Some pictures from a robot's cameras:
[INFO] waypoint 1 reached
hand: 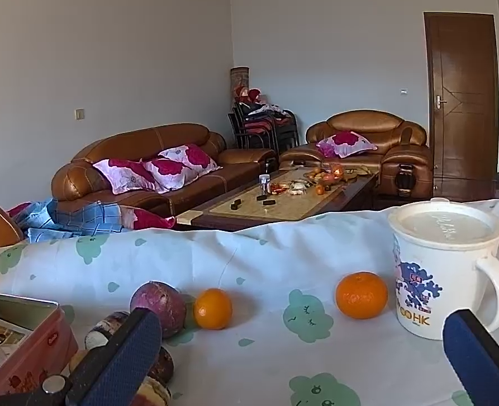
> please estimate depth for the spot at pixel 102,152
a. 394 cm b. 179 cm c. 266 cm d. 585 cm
c. 266 cm
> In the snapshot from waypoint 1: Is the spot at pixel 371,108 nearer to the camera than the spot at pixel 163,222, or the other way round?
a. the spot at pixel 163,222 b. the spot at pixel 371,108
a. the spot at pixel 163,222
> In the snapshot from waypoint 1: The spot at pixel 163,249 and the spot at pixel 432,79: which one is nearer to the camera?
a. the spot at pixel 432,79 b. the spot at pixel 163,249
b. the spot at pixel 163,249
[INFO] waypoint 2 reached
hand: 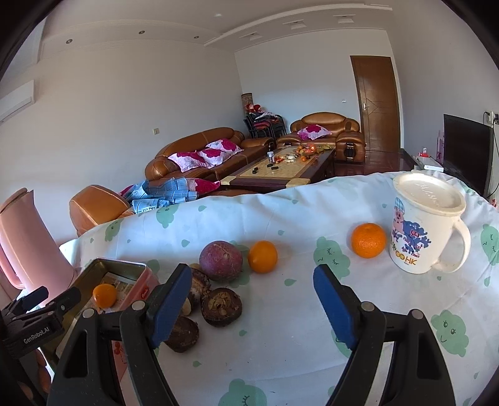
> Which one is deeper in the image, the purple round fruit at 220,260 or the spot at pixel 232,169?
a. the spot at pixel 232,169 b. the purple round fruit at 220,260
a. the spot at pixel 232,169
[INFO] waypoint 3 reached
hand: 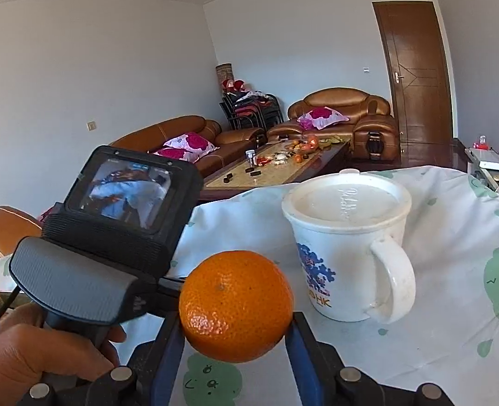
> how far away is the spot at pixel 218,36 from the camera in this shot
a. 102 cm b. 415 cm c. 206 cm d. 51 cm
b. 415 cm
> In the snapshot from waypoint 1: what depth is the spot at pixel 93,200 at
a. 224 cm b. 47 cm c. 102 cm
a. 224 cm
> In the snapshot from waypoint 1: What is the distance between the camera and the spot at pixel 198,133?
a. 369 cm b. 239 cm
a. 369 cm
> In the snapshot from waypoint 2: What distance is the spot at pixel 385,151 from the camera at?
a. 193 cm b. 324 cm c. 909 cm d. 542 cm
b. 324 cm
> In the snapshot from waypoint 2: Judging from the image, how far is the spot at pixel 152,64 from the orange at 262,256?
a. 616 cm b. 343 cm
b. 343 cm
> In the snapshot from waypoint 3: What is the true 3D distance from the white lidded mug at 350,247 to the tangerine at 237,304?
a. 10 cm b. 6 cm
a. 10 cm
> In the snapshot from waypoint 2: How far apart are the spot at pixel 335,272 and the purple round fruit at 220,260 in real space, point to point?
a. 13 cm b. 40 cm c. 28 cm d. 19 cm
a. 13 cm
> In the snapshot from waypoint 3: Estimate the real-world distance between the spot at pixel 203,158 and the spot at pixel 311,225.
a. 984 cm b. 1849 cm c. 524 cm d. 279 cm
d. 279 cm
